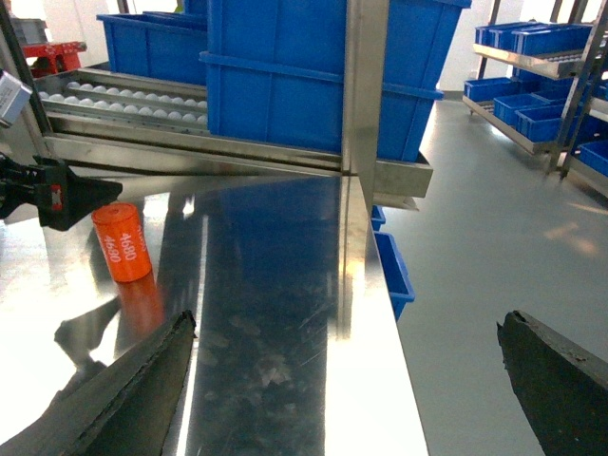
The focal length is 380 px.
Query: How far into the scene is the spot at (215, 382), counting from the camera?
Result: 33.0 cm.
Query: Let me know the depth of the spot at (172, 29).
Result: 109.7 cm.
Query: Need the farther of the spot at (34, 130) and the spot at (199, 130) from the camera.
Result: The spot at (199, 130).
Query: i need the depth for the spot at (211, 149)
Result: 77.6 cm.
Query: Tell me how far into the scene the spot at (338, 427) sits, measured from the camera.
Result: 29.2 cm.
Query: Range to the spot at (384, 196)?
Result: 85.1 cm.
